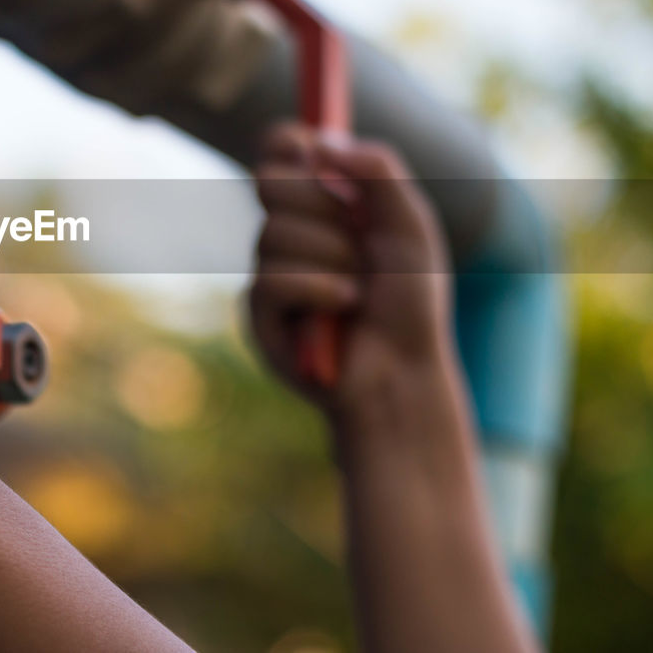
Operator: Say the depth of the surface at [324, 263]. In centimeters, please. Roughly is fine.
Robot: 65 centimetres
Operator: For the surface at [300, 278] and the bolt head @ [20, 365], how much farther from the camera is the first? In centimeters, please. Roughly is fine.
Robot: 21 centimetres
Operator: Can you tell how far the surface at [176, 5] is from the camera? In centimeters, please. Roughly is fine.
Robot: 65 centimetres
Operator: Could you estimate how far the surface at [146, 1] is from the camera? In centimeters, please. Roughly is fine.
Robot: 63 centimetres
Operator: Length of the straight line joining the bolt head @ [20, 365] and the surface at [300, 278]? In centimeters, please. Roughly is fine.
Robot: 23 centimetres
